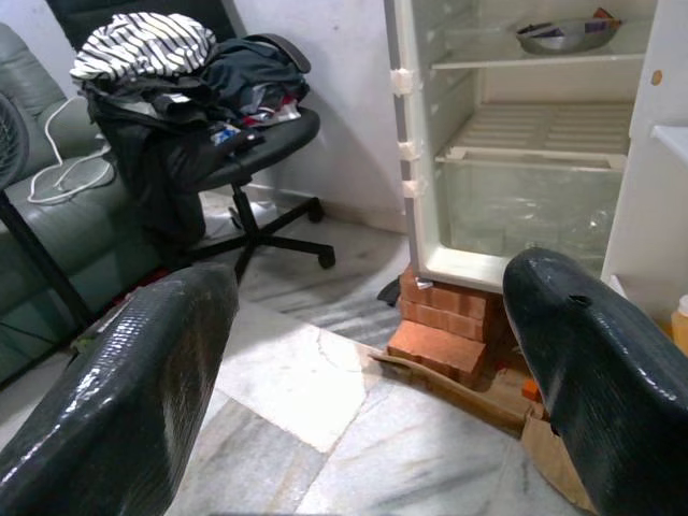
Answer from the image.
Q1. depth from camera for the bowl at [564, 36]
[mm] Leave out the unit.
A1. 671

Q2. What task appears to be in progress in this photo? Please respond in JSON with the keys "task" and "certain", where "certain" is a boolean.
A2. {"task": "possibly placing something in or taking something out of the open refrigerator", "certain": false}

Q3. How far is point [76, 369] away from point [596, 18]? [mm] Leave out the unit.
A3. 861

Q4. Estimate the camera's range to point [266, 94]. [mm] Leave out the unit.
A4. 1152

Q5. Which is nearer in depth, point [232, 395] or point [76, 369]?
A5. point [76, 369]

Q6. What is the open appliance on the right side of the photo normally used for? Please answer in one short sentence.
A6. It is normally used to keep food and drinks cold.

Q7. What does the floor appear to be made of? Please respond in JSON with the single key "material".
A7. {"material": "marble"}

